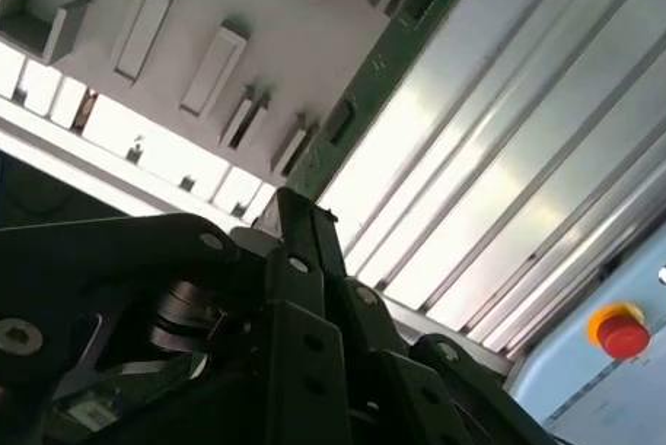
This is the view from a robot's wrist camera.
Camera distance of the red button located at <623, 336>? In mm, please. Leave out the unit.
376

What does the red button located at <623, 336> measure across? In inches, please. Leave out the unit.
1.2

